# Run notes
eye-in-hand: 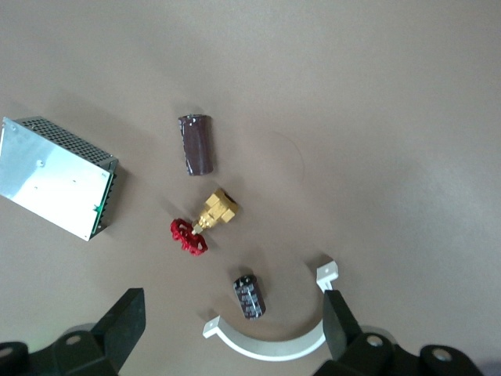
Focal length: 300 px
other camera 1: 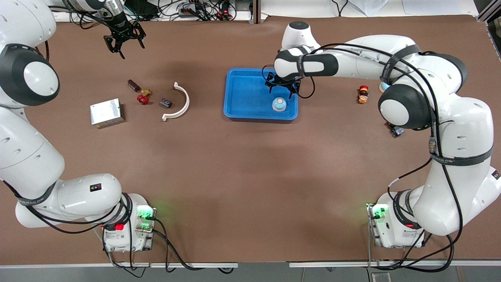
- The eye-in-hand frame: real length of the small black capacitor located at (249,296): 5cm
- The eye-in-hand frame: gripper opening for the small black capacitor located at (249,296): 3cm
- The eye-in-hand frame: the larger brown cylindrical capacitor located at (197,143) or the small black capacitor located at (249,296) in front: The larger brown cylindrical capacitor
